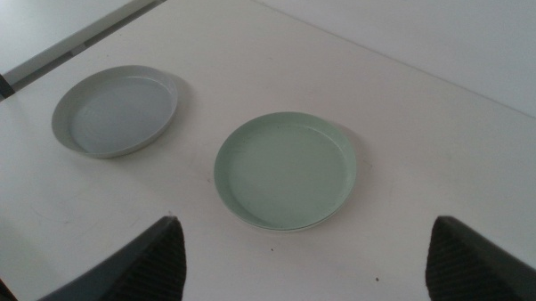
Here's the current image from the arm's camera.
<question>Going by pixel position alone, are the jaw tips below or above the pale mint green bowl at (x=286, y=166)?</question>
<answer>The jaw tips appear below the pale mint green bowl at (x=286, y=166) in the picture.</answer>
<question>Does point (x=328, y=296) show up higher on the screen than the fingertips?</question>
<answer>No.</answer>
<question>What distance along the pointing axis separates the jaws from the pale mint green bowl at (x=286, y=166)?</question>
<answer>Looks like 39.9 centimeters.</answer>
